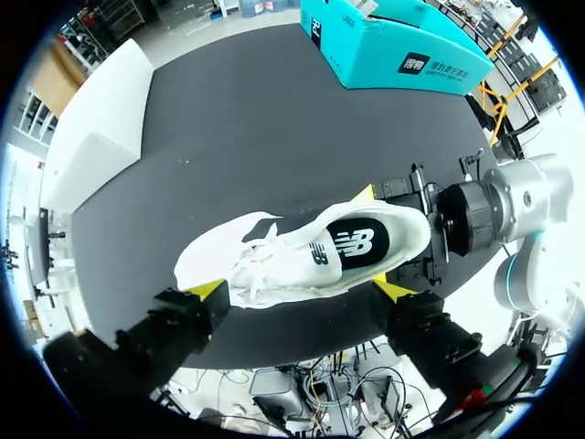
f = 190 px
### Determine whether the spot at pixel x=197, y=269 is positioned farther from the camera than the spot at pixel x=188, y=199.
no

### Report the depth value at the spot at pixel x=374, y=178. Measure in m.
0.265

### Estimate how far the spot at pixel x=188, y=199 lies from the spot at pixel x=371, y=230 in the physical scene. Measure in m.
0.259

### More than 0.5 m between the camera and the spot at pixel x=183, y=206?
no

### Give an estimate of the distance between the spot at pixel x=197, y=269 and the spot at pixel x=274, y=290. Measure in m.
0.096

